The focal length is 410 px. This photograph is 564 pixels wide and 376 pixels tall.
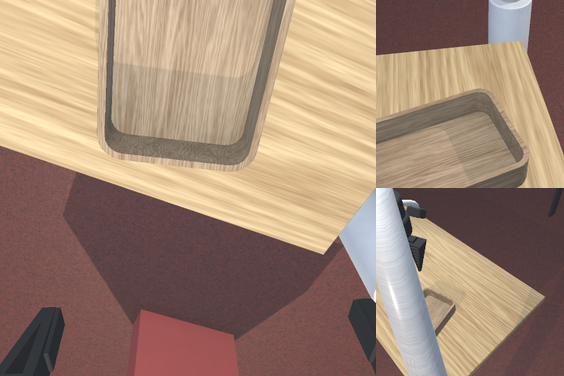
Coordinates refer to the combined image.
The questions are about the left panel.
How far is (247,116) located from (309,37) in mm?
89

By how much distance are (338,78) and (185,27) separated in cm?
15.4

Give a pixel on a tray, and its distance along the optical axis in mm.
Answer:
(188,79), 387 mm

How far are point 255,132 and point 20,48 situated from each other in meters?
0.230

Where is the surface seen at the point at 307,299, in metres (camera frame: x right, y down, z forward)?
(0.495, 0.463, 1.700)

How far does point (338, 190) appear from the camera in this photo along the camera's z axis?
18.13 inches

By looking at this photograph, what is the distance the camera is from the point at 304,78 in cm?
39.2

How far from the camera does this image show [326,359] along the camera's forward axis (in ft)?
6.277

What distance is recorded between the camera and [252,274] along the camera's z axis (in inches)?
63.80

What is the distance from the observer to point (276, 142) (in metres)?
0.428

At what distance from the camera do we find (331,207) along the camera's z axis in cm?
47.3

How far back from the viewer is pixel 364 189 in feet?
1.511

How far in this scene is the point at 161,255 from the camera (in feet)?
5.124

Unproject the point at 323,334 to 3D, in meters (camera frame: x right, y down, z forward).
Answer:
(0.598, 0.648, 1.818)
